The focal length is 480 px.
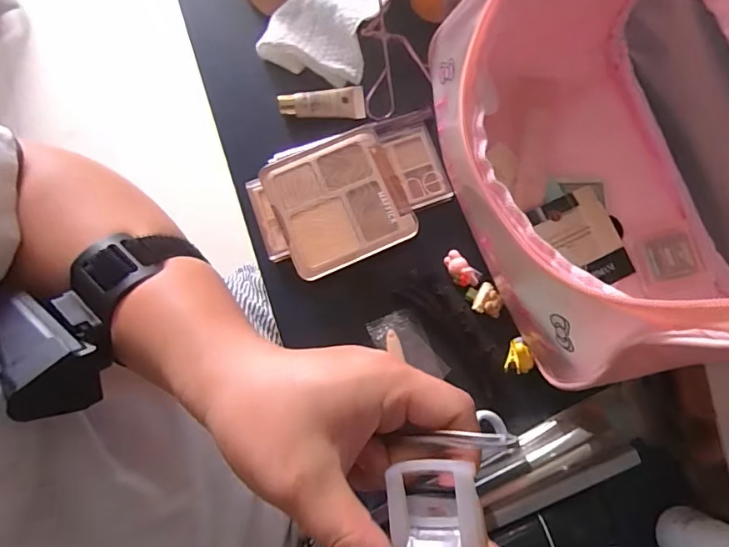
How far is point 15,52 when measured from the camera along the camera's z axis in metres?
1.254

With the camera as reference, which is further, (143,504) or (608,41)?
(608,41)

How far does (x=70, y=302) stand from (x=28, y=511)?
3.94 inches

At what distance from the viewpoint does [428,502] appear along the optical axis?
195 millimetres

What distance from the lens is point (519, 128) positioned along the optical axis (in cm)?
31.4

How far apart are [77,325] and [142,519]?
0.395ft

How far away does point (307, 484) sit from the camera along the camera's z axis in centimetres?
18.4

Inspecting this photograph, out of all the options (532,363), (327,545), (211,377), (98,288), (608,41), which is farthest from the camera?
(608,41)

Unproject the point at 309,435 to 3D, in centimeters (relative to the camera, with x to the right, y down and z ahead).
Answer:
(-2.1, 6.4, 19.0)

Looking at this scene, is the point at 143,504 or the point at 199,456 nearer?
the point at 143,504

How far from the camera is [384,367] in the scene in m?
0.202

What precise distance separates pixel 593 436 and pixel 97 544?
0.906 feet

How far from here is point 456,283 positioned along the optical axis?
307 millimetres

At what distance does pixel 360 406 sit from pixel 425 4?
291 mm

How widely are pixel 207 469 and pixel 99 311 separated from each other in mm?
140

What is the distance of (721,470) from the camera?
0.878 ft

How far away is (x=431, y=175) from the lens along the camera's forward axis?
0.316m

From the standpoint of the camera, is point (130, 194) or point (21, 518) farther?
point (130, 194)

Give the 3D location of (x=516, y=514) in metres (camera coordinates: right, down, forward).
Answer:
(0.087, 0.137, 0.267)

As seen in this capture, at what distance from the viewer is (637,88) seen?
32.1cm

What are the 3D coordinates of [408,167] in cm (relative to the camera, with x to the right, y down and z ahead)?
(3.1, -7.2, 32.3)

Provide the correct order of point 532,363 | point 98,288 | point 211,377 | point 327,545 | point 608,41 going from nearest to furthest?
point 327,545 → point 211,377 → point 98,288 → point 532,363 → point 608,41

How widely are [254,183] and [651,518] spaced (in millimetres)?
323
